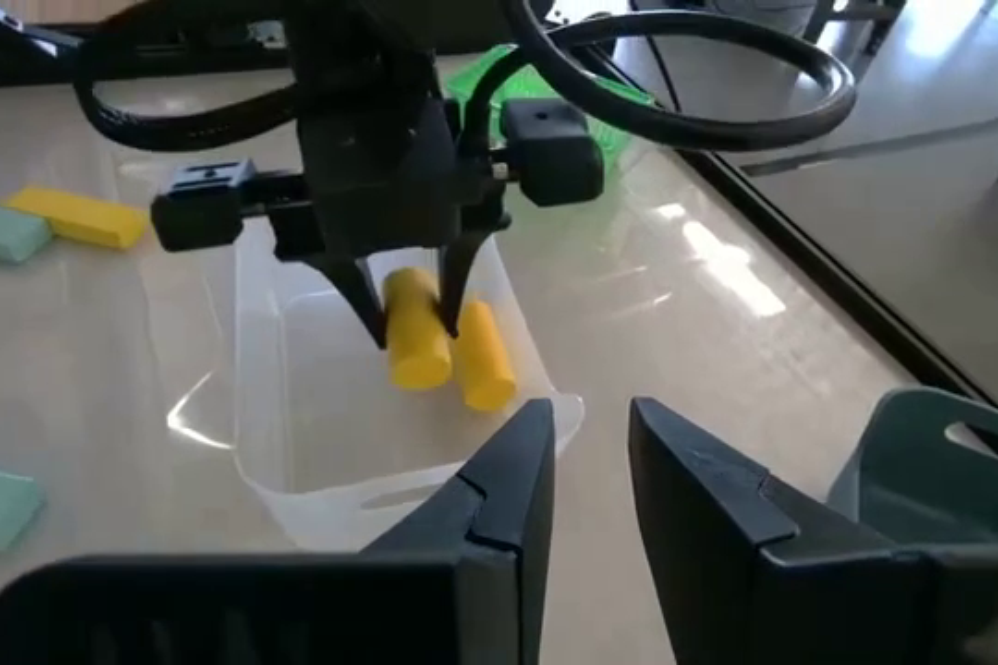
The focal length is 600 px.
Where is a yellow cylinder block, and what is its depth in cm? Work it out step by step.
Position in the image: (416, 338)
Edge pixels: (387, 331), (443, 326)
Size in pixels = sqrt((443 - 387)^2 + (331 - 326)^2) = 56 px
Real size: about 2.7 cm
Depth = focal length * real size / size in pixels = 600 * 2.7 / 56 = 28.9 cm
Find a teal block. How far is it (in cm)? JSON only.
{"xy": [2, 233], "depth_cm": 35.8}
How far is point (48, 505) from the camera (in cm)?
27.0
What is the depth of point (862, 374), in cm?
41.5
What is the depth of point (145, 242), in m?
0.39
